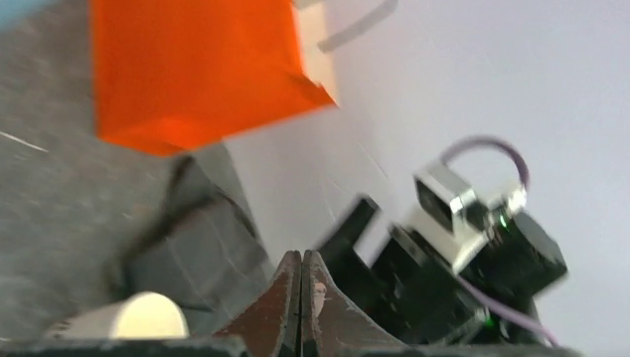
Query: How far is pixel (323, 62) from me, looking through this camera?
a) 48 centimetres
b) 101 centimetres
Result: a
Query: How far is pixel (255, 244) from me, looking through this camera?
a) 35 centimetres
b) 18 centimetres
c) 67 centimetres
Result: c
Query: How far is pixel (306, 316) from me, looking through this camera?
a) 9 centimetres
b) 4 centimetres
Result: a
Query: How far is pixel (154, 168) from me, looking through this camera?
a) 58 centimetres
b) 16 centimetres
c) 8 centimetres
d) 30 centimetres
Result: a
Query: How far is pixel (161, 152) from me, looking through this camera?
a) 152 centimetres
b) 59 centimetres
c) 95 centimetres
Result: b
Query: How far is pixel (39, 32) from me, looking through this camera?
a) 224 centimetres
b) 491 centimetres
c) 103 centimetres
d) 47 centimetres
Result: d
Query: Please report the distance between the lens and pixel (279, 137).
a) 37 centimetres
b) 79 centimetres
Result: b
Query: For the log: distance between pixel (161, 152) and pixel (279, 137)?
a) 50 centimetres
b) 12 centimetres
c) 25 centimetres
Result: c
